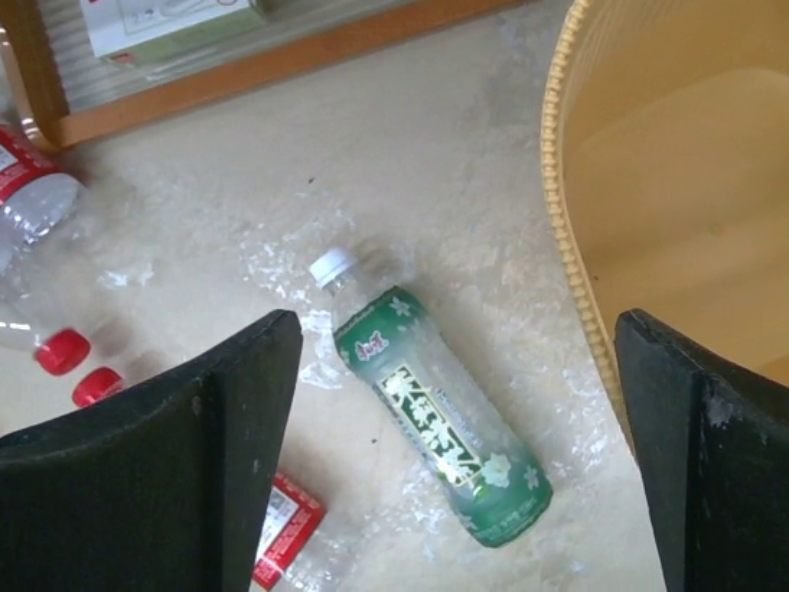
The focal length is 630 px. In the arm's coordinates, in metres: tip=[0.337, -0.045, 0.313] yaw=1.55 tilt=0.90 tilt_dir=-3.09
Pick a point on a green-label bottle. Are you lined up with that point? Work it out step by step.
Green-label bottle: pixel (394, 350)
Where the gripper would land, going straight down: (499, 275)
Gap right in the image ≈ -0.064 m
Gap up in the image ≈ -0.045 m
Image right, in the arm's axes = (cos(yaw), sin(yaw)) = (cos(1.55), sin(1.55)) = (0.021, 1.000)
Image up, in the arm's axes = (-sin(yaw), cos(yaw)) = (-1.000, 0.021)
Move = gap right × image right + gap up × image up = -0.064 × (0.021, 1.000) + (-0.045) × (-1.000, 0.021) = (0.044, -0.065) m
Target = tip + move = (0.337, -0.045) + (0.044, -0.065) = (0.381, -0.110) m
Length of the move = √(0.044² + (-0.065)²) = 0.078 m
Lined up (within 0.02 m)? 0.078 ≥ 0.02, so no
